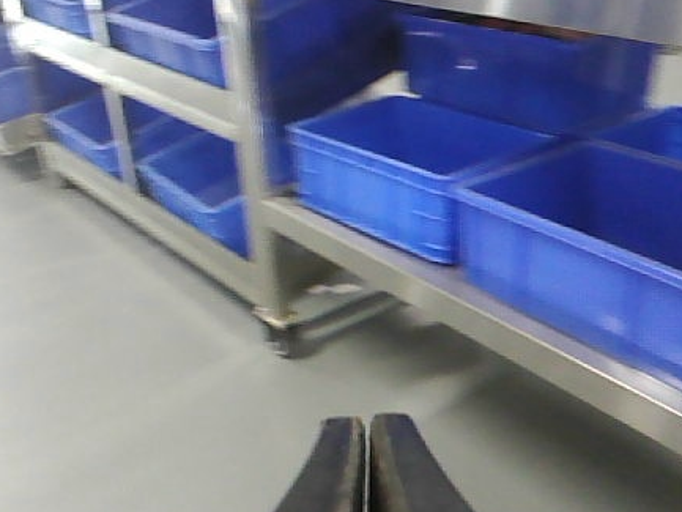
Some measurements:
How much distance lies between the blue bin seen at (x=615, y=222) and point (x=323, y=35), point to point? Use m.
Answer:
0.63 m or so.
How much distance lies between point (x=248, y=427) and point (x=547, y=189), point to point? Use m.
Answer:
0.68 m or so.
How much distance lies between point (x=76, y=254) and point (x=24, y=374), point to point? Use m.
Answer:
0.53 m or so.
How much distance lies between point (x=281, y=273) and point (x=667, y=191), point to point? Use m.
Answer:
0.72 m or so.
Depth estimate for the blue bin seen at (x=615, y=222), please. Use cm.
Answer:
141 cm.
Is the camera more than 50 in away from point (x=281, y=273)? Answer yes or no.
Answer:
yes
